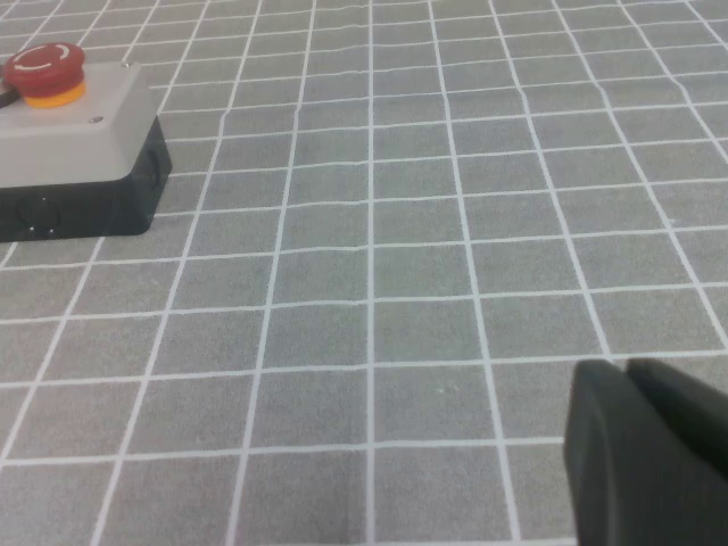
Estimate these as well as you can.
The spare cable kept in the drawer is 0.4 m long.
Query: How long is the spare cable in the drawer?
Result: The spare cable is 0.4 m long.
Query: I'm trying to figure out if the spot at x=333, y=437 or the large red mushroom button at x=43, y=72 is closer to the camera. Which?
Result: spot at x=333, y=437
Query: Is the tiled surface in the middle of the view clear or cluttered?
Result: The middle of the tiled surface is clear.
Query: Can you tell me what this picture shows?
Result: A grey tiled surface with pale grout lines, a red push button on a grey and black box at the upper left, and a dark blurry shape at the lower right.
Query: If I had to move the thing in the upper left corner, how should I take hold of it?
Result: Hold it by the sides of its base and avoid pressing the top.
